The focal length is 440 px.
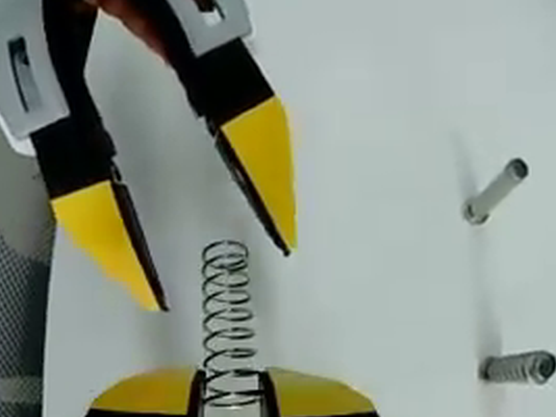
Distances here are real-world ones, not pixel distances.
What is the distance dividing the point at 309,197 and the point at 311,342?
0.084m

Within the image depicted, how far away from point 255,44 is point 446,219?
18.2 centimetres

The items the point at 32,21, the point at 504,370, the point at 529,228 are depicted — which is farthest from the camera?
the point at 529,228

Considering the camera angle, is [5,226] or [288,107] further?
[288,107]

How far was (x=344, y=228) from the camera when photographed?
0.250 m

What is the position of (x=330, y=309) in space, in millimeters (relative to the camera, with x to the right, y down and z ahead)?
(28, 53, 230)

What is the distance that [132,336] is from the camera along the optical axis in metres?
0.220

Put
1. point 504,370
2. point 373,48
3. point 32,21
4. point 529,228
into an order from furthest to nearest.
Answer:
point 373,48 → point 529,228 → point 504,370 → point 32,21

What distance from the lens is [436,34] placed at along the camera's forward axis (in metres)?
0.321

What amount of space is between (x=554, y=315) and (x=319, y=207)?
165 millimetres

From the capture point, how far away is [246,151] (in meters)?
0.137

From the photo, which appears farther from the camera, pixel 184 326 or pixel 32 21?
pixel 184 326

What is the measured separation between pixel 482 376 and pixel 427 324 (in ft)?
0.148

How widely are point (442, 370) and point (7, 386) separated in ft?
0.821

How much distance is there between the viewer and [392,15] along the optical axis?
32.8cm

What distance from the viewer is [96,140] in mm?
132

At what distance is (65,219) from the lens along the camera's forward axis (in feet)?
0.420

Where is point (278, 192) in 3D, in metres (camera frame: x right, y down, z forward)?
(0.000, -0.005, 0.142)

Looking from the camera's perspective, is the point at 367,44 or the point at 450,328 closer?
the point at 450,328

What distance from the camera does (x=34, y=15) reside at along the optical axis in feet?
0.380

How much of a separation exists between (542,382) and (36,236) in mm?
301

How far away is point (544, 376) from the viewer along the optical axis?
0.542 ft

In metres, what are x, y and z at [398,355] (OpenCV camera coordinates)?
(0.065, 0.077, 0.219)
